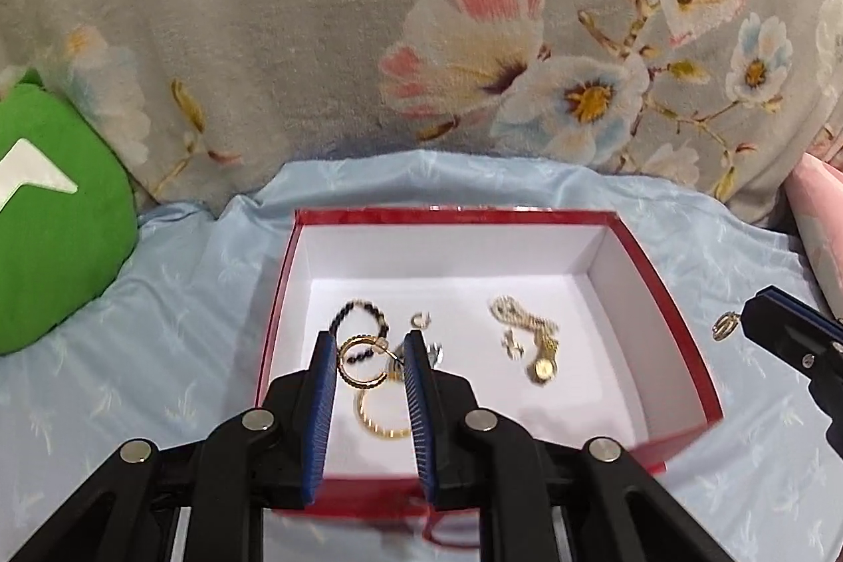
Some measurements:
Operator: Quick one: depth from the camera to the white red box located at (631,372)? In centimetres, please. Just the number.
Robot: 31.7
